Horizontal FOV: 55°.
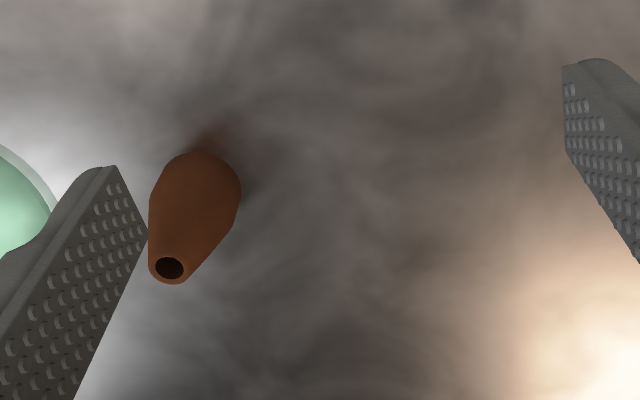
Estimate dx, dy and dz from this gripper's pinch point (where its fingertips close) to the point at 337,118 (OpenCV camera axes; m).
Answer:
(0.002, -0.016, 0.048)

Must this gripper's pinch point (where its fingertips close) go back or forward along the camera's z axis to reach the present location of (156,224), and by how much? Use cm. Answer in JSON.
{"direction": "forward", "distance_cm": 3.2}

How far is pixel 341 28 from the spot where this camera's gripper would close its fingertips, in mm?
52

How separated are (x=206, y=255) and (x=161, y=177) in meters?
0.03

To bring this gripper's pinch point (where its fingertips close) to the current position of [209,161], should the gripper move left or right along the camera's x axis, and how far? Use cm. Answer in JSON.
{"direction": "left", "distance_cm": 4.0}

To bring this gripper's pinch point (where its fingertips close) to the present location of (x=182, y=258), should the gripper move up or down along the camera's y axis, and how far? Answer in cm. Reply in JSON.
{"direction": "down", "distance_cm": 2.6}

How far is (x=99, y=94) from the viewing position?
0.630 ft

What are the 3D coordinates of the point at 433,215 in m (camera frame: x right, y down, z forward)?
(0.039, 0.005, 0.212)

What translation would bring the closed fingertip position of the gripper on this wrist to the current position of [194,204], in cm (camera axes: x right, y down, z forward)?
(-4.1, 1.1, 3.6)

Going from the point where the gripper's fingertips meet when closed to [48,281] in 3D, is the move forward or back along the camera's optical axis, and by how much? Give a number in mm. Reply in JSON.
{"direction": "back", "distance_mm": 32}

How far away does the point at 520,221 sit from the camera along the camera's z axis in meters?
0.21

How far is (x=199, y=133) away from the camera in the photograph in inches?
7.80

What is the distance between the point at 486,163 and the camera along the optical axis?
0.657ft

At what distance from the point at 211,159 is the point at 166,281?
0.149 ft

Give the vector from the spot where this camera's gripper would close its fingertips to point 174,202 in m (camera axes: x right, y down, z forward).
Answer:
(-0.047, 0.011, 0.035)

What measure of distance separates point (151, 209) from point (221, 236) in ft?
0.07

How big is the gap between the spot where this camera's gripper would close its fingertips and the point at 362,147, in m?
0.05

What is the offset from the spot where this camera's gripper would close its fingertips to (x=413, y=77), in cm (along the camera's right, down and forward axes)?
(2.5, -2.7, 4.0)

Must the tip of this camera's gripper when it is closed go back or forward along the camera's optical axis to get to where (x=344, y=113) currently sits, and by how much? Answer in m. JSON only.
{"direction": "forward", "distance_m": 0.047}

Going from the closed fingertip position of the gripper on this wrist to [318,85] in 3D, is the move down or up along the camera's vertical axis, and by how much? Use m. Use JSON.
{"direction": "up", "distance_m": 0.025}
